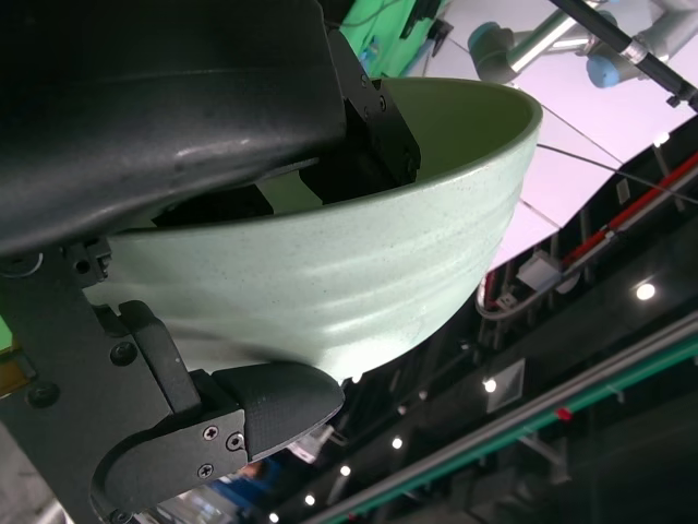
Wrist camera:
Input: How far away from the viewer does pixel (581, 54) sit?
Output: 137.7 centimetres
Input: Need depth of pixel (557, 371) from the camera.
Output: 376.5 centimetres
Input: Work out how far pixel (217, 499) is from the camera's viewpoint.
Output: 596.7 centimetres
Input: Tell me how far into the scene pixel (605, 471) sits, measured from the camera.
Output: 318.7 centimetres
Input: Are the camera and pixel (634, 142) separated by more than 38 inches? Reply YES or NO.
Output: YES
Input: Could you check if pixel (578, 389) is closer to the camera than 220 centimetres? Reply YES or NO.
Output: NO
